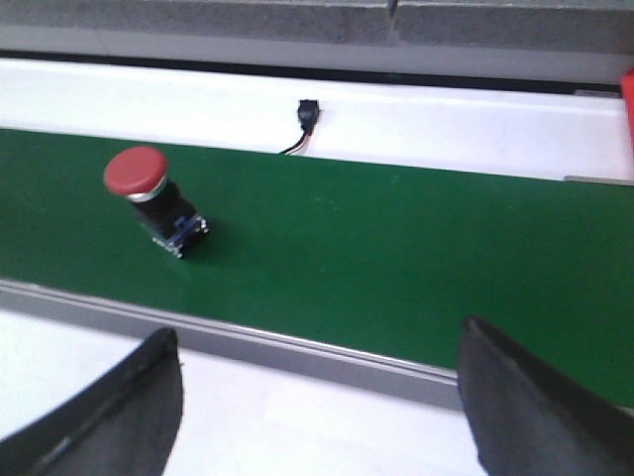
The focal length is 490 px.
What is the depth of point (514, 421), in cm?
8.8
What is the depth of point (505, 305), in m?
0.288
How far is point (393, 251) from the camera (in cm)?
32.0
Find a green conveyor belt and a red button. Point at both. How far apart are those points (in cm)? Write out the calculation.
Green conveyor belt: pixel (364, 257), depth: about 32.0 cm
Red button: pixel (137, 169), depth: about 28.3 cm
Gap in the image plane: about 14.5 cm
Depth gap = 32.0 - 28.3 = 3.7 cm
Straight-line distance = sqrt(gap in the image plane^2 + depth gap^2) = sqrt(14.5^2 + 3.7^2) = 15.0 cm
